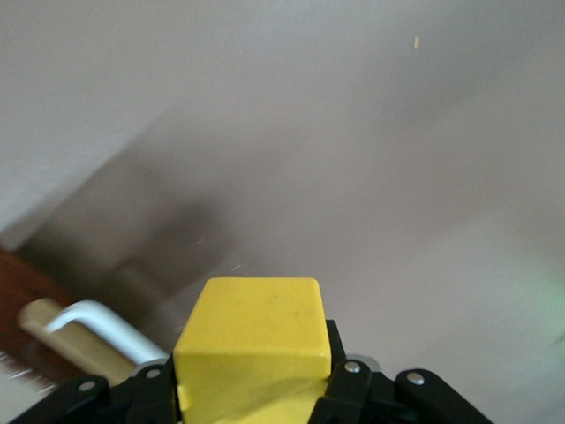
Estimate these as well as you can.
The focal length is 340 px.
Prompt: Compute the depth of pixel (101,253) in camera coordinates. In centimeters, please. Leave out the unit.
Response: 40.1

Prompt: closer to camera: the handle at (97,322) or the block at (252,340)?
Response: block

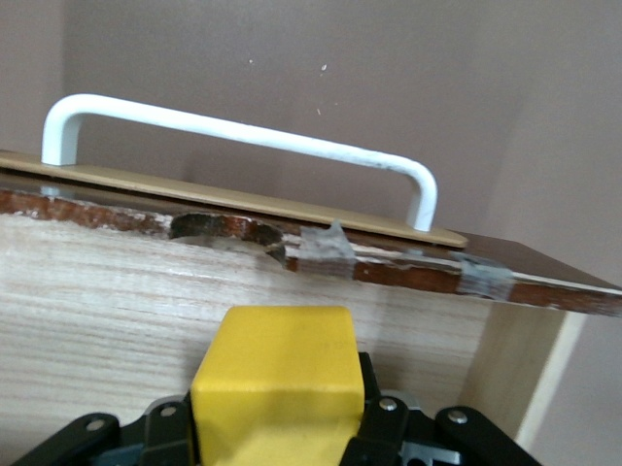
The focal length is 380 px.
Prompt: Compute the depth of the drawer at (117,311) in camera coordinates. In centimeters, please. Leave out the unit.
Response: 19.8

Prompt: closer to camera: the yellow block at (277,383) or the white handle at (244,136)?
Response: yellow block

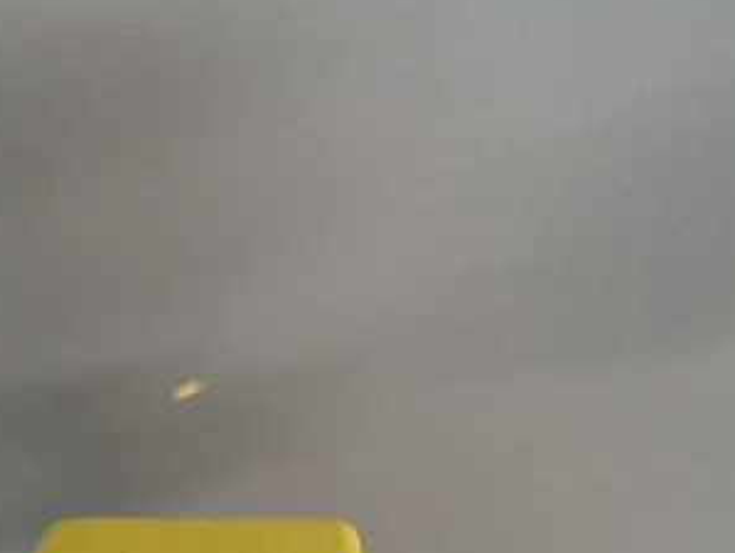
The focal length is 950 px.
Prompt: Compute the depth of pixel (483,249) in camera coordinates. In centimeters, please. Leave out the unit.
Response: 26.5

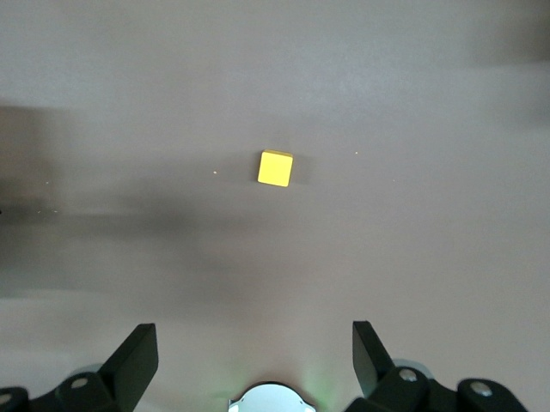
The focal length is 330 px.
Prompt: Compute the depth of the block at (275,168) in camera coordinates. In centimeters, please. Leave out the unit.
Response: 53.0

